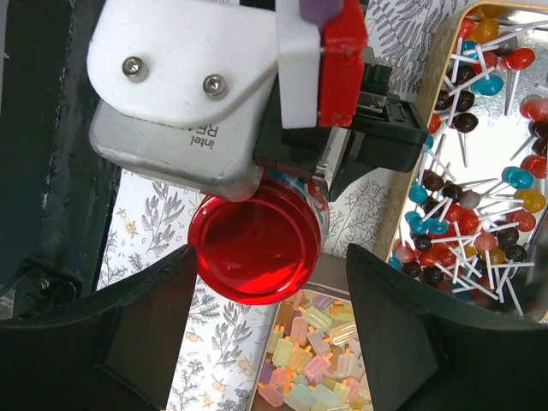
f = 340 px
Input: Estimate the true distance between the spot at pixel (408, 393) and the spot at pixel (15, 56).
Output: Close to 14.4 inches.
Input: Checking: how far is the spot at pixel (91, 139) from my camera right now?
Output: The depth is 3.2 inches.
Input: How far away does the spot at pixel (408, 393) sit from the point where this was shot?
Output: About 3.2 inches from the camera.
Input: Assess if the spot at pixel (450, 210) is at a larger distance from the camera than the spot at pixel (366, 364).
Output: Yes
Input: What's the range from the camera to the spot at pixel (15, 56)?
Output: It's about 11.1 inches away.
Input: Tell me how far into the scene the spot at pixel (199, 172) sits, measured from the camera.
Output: Somewhere near 3.1 inches.
